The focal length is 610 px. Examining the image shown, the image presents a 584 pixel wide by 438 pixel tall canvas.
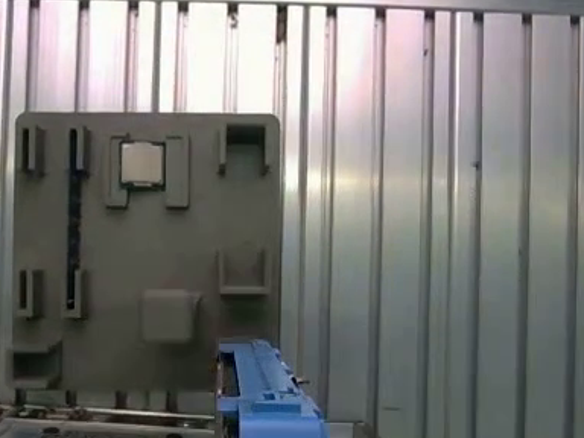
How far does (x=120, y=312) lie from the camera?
1.495ft

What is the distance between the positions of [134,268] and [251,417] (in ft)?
1.15

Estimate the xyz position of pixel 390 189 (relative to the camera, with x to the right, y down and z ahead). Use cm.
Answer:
(7.8, -2.3, 49.9)

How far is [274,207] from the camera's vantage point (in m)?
0.48

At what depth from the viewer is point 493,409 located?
493 mm

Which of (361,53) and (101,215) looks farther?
(361,53)

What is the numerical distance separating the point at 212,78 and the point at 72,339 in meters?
0.23

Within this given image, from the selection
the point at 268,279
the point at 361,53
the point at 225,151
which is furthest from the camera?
the point at 361,53

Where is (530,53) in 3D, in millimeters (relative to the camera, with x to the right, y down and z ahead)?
(193, -134, 525)

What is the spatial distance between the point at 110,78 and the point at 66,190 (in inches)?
3.87

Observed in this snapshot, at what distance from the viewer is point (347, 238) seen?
492 millimetres

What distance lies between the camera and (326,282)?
1.602ft

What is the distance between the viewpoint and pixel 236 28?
1.642 feet

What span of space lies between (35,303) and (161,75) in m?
0.21

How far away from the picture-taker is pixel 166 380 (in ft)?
1.49

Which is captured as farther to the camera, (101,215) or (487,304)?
(487,304)

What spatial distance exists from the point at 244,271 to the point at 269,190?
69 millimetres

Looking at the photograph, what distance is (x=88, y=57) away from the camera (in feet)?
1.58

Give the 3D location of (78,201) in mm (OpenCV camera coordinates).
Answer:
(-164, -14, 452)

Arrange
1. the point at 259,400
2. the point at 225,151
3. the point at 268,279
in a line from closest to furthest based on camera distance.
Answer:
the point at 259,400, the point at 268,279, the point at 225,151

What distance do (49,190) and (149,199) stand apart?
79mm

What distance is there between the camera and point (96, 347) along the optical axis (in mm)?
450
